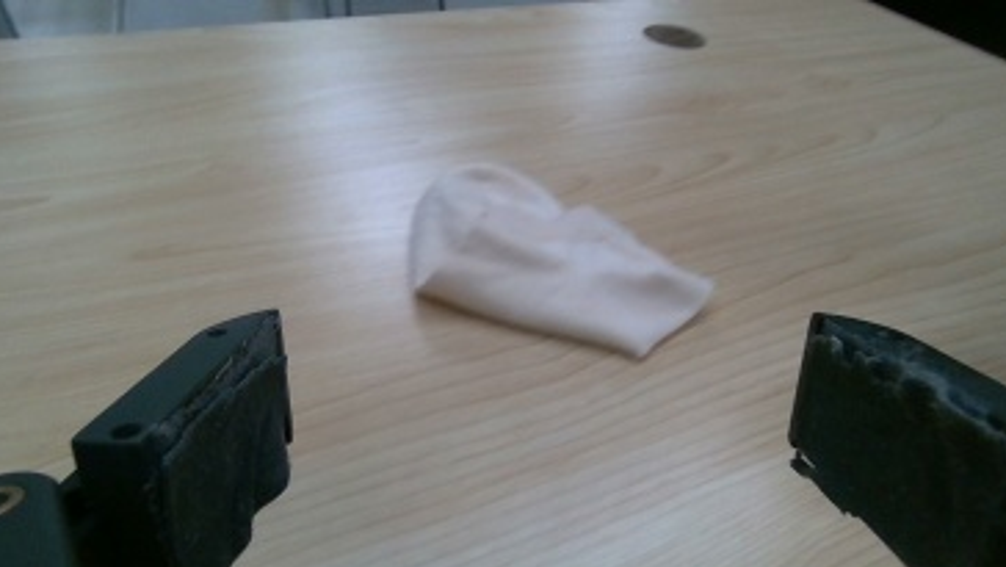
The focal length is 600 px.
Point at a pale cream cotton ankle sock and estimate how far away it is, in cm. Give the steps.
Pixel: (540, 266)
Endpoints: (416, 215), (697, 309)
Span in pixels = sqrt((697 - 416)^2 + (309 - 215)^2) = 296 px
Physical span: about 12.5 cm
Distance = focal length * physical span / span in pixels = 600 * 12.5 / 296 = 25.3 cm
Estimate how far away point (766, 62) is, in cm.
44.7
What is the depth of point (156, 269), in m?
0.240
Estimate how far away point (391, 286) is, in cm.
24.4
